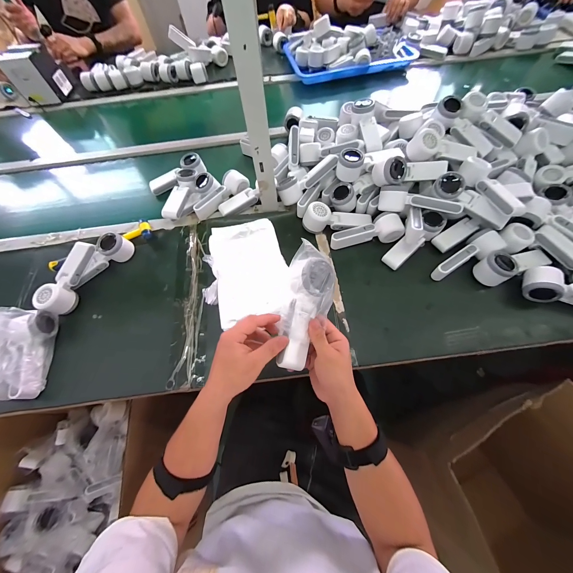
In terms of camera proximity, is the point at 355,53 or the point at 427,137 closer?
the point at 427,137

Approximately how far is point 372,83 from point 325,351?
3.653ft

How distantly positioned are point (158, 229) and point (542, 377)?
1.39 metres

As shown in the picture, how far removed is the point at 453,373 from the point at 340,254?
3.593ft

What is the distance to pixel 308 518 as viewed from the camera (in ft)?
1.29

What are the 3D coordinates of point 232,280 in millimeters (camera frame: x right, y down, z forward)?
(-112, -13, 510)

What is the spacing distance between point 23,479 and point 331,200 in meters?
1.08

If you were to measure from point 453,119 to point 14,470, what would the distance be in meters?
1.41

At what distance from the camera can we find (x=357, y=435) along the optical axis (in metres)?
0.34

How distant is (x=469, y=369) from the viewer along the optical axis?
1180 mm

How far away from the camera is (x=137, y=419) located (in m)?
0.60

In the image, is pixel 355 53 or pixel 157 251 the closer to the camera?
pixel 157 251

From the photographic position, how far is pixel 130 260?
61.2 cm

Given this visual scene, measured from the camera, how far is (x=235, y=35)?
33.8 centimetres

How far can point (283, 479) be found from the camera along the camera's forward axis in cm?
49.3

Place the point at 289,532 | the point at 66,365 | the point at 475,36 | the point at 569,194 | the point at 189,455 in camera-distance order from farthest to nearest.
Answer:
the point at 475,36 > the point at 569,194 > the point at 66,365 > the point at 289,532 > the point at 189,455

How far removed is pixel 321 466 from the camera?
0.53 metres

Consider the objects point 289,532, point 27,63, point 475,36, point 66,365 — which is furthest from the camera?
point 475,36

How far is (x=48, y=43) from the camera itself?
1002mm

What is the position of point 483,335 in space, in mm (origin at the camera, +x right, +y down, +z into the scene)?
(391, 97, 486)

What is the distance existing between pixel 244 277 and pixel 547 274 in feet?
1.97

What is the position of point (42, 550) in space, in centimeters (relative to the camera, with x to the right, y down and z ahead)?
(-58.1, 62.9, 58.2)

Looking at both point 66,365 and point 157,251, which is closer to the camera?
point 66,365
